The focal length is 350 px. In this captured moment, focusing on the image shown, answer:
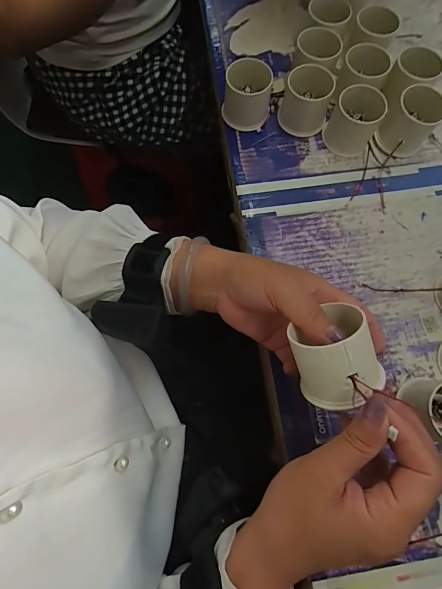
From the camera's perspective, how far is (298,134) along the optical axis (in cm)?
40.8

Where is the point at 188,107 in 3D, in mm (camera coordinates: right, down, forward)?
(-58, -331, 610)

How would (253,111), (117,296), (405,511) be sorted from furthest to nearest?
1. (253,111)
2. (117,296)
3. (405,511)

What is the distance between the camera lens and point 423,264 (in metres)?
0.36

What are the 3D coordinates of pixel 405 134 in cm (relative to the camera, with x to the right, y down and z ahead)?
(20.2, -17.6, 37.9)

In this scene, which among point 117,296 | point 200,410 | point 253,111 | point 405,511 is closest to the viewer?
point 405,511

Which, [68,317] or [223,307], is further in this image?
[223,307]

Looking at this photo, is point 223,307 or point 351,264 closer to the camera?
point 223,307

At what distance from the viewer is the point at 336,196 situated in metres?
0.39

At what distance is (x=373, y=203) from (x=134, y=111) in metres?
0.43

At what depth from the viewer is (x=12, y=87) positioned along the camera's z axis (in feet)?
2.44

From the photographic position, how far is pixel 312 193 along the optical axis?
1.268 feet

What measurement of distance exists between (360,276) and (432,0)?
435 millimetres

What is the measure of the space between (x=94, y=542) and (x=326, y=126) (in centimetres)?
44.4

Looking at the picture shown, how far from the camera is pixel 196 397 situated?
0.36 meters

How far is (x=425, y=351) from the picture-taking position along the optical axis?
0.34 meters

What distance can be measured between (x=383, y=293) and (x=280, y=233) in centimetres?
12.2

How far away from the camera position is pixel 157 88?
57.3cm

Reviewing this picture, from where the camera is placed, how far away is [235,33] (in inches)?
18.06

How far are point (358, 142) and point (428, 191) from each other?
0.10 meters

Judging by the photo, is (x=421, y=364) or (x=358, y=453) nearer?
(x=358, y=453)

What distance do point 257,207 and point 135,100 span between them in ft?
1.17

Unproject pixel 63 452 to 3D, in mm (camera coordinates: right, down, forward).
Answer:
(-90, 90, 198)
